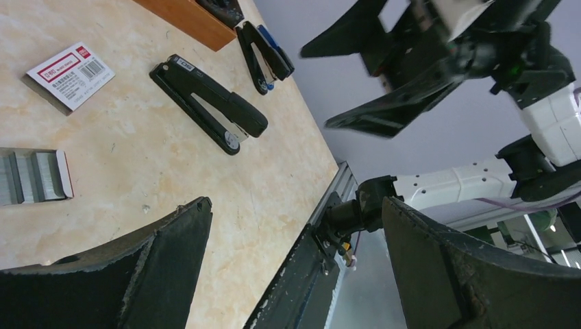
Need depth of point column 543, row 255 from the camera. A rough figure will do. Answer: 85 cm, roughly.
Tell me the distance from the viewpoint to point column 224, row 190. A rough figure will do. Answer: 38 cm.
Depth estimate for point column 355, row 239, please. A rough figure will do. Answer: Somewhere near 71 cm.
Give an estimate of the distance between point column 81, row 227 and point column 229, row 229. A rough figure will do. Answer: ~17 cm
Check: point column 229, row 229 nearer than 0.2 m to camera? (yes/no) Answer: no
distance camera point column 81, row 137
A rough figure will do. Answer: 25 cm.
